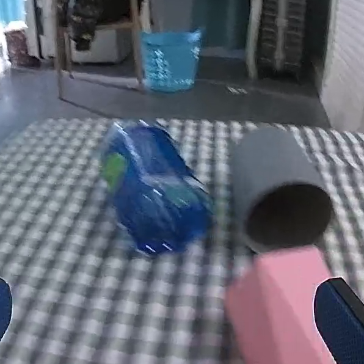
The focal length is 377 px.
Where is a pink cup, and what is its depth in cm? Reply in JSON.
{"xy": [289, 351], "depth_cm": 15.2}
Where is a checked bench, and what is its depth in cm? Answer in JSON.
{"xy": [64, 343], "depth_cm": 20.9}
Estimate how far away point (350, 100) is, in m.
1.291
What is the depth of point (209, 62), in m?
2.472
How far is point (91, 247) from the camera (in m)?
0.285
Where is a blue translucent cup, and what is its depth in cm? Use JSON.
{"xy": [154, 191], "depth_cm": 24.7}
